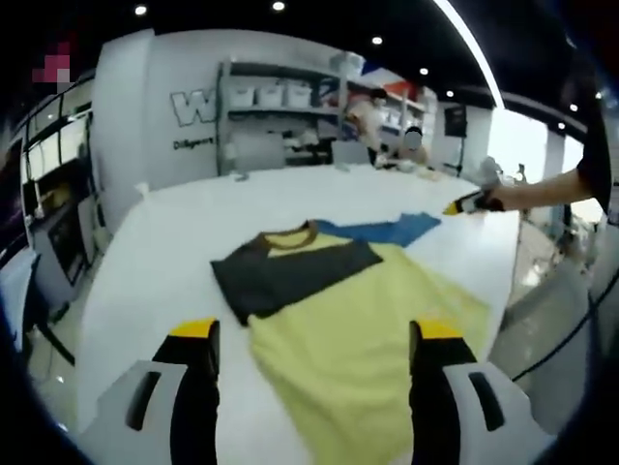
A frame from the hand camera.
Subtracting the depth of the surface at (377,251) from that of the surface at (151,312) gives -0.195m.
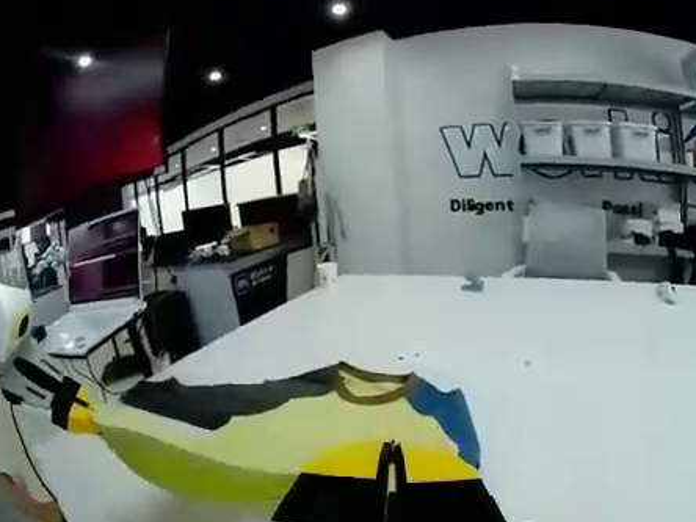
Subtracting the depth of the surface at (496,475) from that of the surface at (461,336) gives 0.378m.
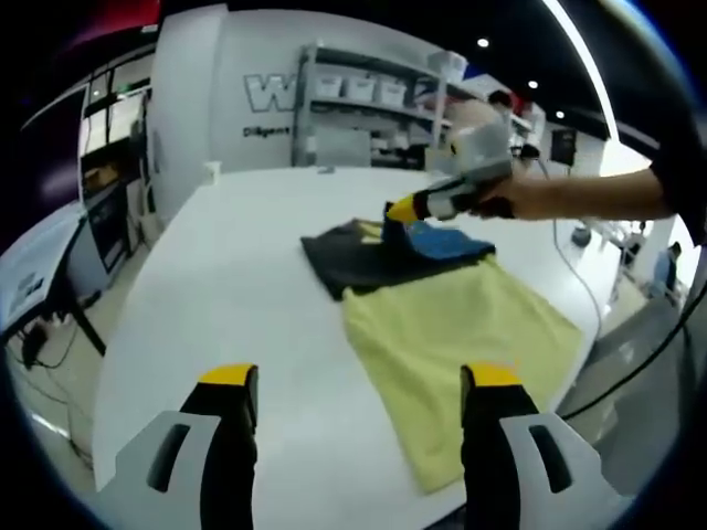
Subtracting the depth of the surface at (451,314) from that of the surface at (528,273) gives 0.123m.
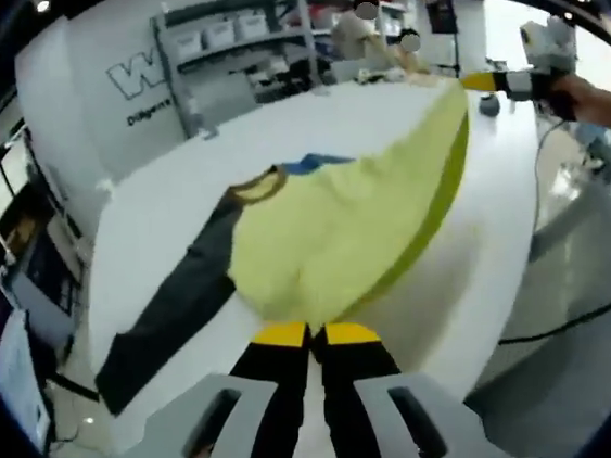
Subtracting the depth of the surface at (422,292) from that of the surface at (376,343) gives -0.087m.
